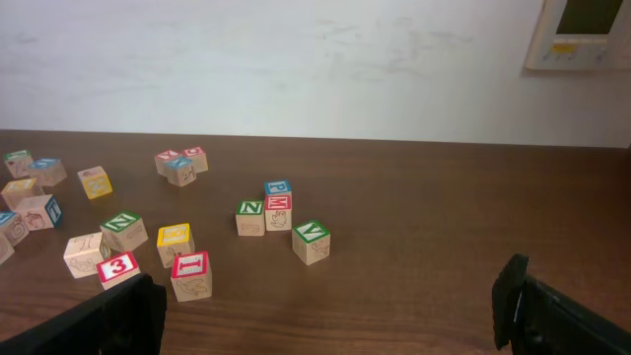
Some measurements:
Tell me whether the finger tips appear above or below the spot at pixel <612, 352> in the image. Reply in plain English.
In the image, the finger tips are above the spot at pixel <612, 352>.

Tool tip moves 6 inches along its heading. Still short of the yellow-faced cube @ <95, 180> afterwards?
Yep.

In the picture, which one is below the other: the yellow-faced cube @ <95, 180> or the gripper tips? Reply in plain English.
The gripper tips appear below the yellow-faced cube @ <95, 180> in the picture.

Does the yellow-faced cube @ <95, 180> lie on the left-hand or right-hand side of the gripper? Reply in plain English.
To line up with the yellow-faced cube @ <95, 180>, the gripper must shift left.

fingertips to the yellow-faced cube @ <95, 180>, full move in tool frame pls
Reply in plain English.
In the end effector's frame, the offset from the fingertips to the yellow-faced cube @ <95, 180> is 11.7 inches to the left, 4.5 inches down and 12.4 inches forward.

